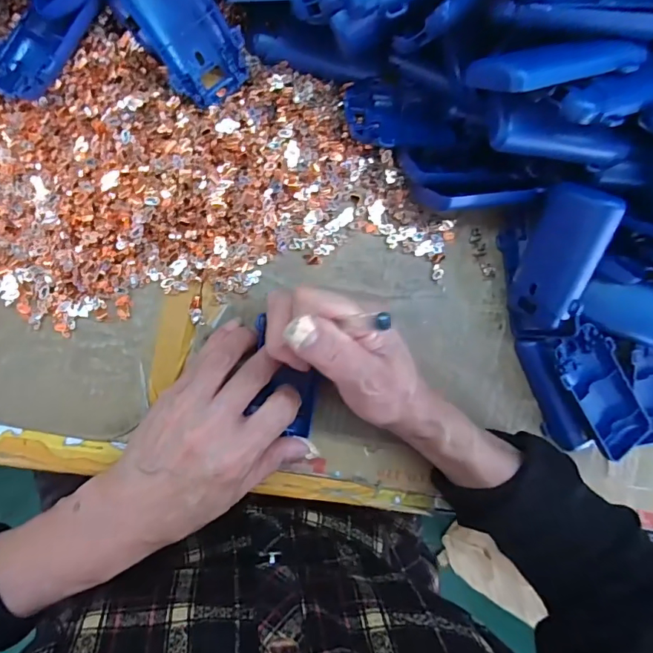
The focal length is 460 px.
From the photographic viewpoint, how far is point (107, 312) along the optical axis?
282 millimetres

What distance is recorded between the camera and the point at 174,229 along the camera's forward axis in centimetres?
27.9

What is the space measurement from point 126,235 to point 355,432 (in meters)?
0.203

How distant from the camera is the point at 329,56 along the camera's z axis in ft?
1.008

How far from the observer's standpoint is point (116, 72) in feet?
0.887

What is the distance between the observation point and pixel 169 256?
0.284m

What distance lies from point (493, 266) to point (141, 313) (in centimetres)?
25.8

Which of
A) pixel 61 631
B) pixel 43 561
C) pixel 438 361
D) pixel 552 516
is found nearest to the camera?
pixel 61 631

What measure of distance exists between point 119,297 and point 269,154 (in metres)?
0.137

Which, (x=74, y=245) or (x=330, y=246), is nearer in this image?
(x=74, y=245)

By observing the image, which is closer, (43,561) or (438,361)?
(43,561)

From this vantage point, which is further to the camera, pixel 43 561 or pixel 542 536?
pixel 542 536

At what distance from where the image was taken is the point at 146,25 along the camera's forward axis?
0.833 ft

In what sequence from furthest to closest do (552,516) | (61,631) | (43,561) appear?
(552,516) → (43,561) → (61,631)

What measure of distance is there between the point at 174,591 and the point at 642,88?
1.243ft

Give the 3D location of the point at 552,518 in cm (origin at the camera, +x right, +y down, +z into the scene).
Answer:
(13.0, 11.2, 29.6)

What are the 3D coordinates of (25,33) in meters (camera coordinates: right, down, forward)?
(-0.188, -0.183, 0.256)

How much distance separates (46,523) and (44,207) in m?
0.189

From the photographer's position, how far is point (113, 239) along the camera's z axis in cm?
27.0

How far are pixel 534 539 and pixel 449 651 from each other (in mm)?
99

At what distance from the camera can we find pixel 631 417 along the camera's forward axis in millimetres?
368

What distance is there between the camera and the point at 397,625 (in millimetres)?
254

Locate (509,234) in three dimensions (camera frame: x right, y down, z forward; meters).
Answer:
(0.134, -0.070, 0.357)
